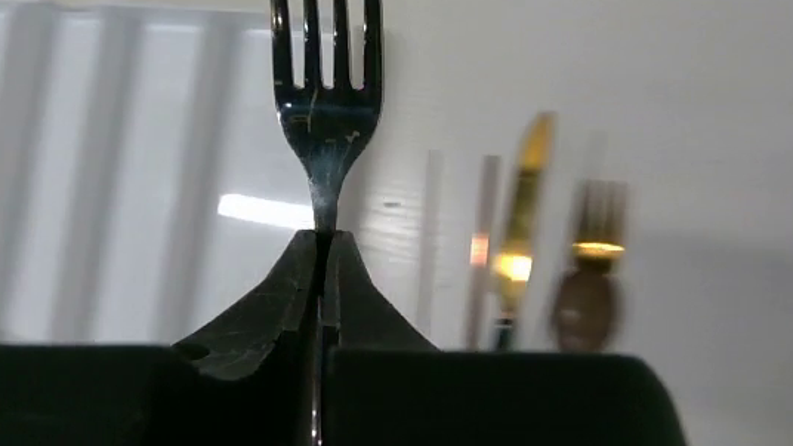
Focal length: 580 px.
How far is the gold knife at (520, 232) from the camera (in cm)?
32.4
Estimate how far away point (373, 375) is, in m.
0.03
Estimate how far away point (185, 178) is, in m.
0.39
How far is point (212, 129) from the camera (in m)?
0.39
